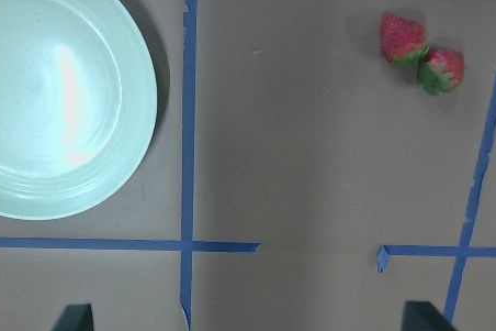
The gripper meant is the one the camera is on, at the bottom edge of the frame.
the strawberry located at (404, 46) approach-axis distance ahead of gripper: 23 centimetres
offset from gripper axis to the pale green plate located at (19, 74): 16 centimetres to the left and 8 centimetres up
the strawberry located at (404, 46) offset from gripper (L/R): 12 centimetres to the right
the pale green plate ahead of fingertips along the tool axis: 25 centimetres
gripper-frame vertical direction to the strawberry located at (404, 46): up
